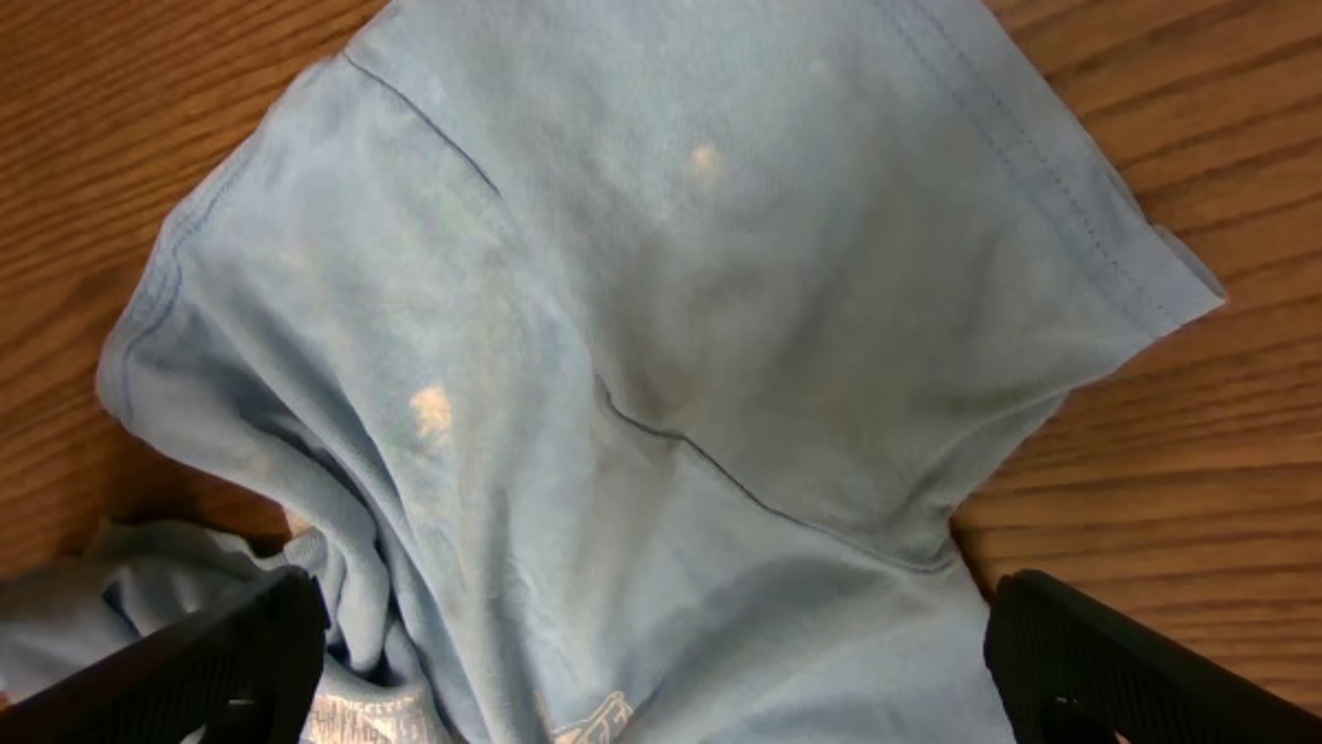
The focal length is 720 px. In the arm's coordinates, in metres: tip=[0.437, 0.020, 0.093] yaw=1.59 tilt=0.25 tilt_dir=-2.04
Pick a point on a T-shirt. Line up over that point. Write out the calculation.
T-shirt: at (650, 269)
Spot straight below the gripper: (742, 366)
Error right in the picture ≈ -0.025 m
Error up in the picture ≈ 0.023 m
Picture right, in the arm's axes = (cos(yaw), sin(yaw)) = (cos(1.59), sin(1.59)) = (-0.019, 1.000)
Picture up, in the arm's axes = (-sin(yaw), cos(yaw)) = (-1.000, -0.019)
Move = error right * picture right + error up * picture up = -0.025 * (-0.019, 1.000) + 0.023 * (-1.000, -0.019) = (-0.023, -0.025) m
Goal = tip + move = (0.437, 0.020) + (-0.023, -0.025) = (0.414, -0.005) m
Distance to move = sqrt((-0.023)^2 + (-0.025)^2) = 0.034 m
Lined up already (within 0.02 m)? 0.034 >= 0.02, so no
